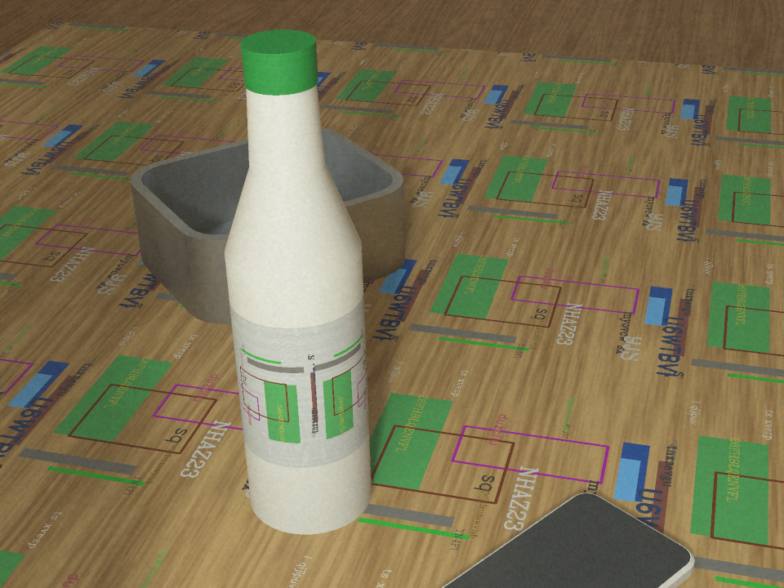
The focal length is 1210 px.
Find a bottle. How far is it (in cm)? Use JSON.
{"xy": [296, 304], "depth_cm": 50.7}
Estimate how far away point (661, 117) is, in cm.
100.7
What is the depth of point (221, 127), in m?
1.009
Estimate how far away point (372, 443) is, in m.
0.630
